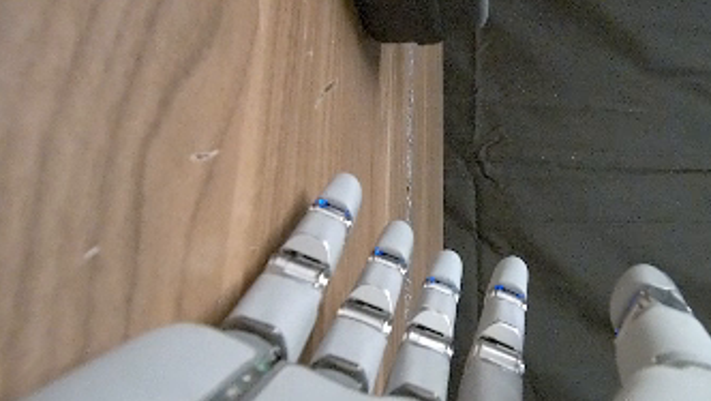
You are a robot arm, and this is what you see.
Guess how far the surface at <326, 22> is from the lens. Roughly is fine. About 27 centimeters.
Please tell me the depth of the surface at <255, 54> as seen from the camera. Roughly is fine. About 19 centimeters.
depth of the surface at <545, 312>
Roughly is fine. About 58 centimeters.
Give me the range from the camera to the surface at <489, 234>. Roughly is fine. About 66 centimeters.
